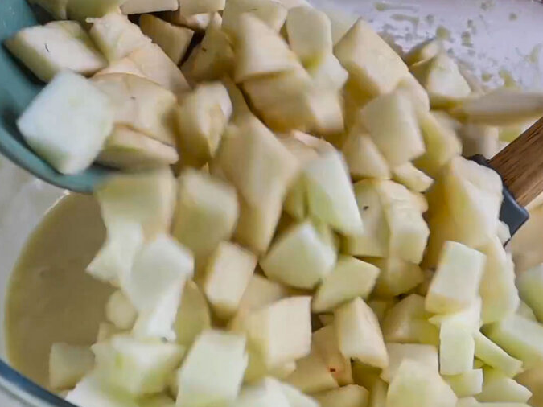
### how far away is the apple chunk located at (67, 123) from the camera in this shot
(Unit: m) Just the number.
0.326

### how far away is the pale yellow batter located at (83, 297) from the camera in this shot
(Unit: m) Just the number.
0.384

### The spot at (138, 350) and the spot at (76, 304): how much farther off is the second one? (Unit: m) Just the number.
0.056

